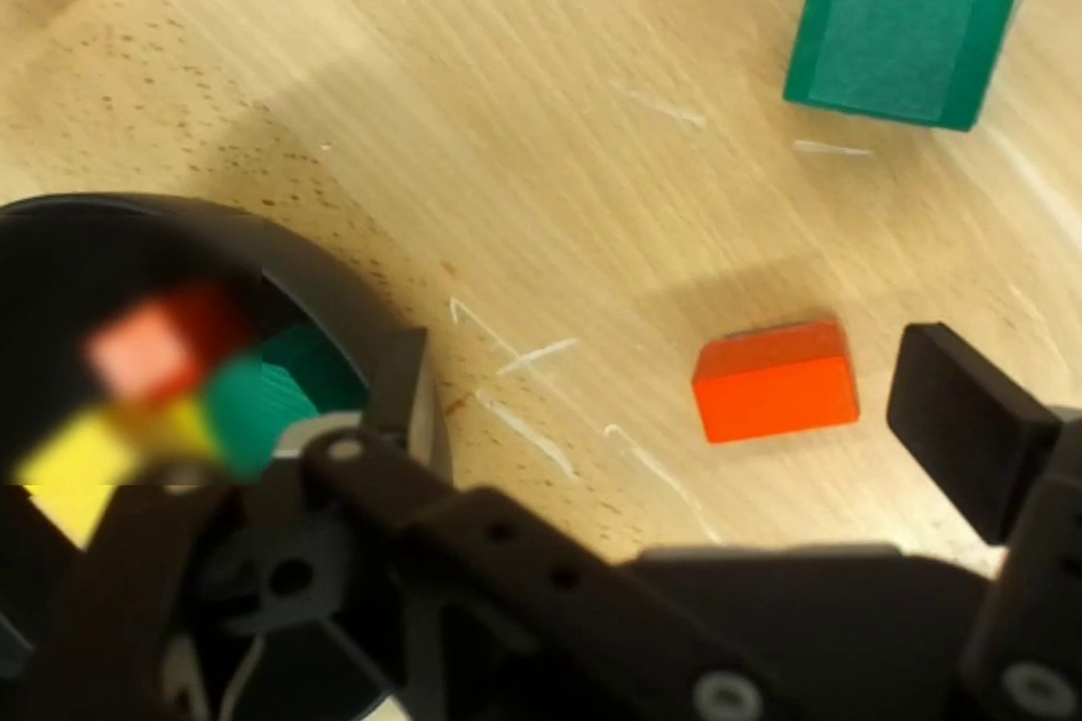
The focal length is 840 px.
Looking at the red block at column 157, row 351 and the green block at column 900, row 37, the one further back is the red block.
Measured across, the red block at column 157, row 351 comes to 3.1 cm.
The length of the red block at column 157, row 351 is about 4.5 cm.
